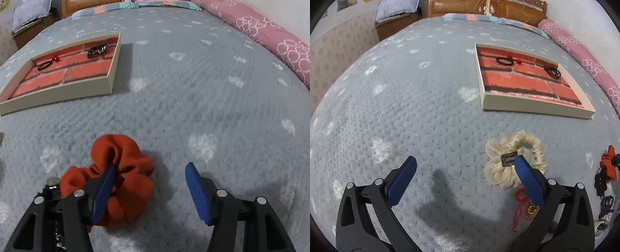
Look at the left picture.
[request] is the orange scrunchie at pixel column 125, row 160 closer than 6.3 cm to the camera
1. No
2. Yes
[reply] 1
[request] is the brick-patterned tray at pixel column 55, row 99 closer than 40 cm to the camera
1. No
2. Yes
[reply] 2
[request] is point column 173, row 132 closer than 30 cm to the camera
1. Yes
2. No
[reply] 1
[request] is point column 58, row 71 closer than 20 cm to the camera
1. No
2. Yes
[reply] 1
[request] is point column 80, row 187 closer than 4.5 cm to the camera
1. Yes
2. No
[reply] 2
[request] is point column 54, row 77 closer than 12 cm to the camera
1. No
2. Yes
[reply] 1
